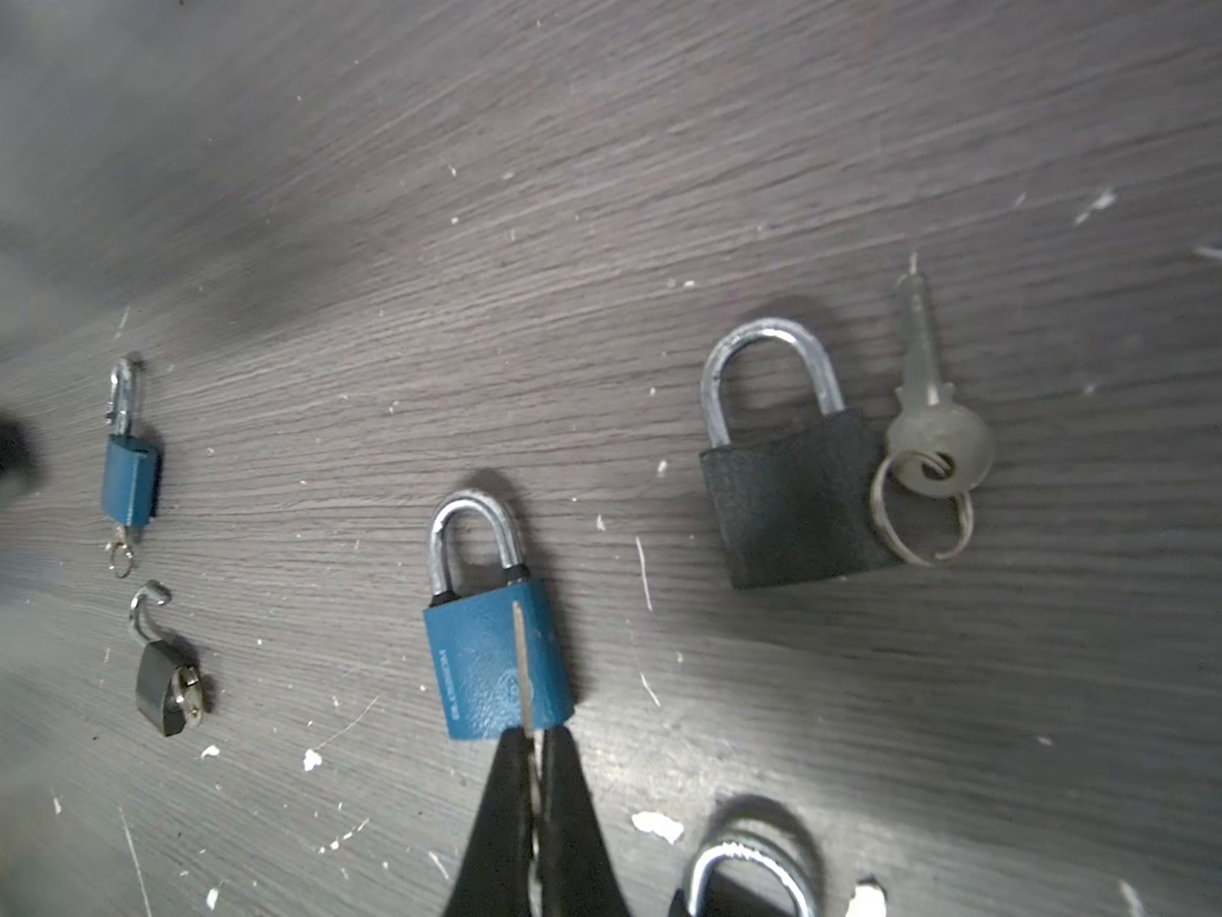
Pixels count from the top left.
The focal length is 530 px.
If one person said the shackle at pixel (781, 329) is left of the blue padlock at pixel (471, 627) and another said the blue padlock at pixel (471, 627) is left of the shackle, which claim would be wrong, the first claim or the second claim?
The first claim
Suppose the blue padlock at pixel (471, 627) was accidentally set down in the black padlock at pixel (785, 486)'s spot. To return it, should it go right or left in this view?
Left
To centre the silver key at pixel (938, 427) in the frame, would a right or left pan of the camera help?
Right
Suppose someone stood far beyond both objects, looking straight back toward the camera. Which would be farther from them, the silver key at pixel (938, 427) or the blue padlock at pixel (471, 627)?
The silver key
If you scatter-plot the objects' pixel coordinates on matplotlib's default y-up axes without inverting them, which of the silver key at pixel (938, 427) or the blue padlock at pixel (471, 627) is plotted lower?
The silver key
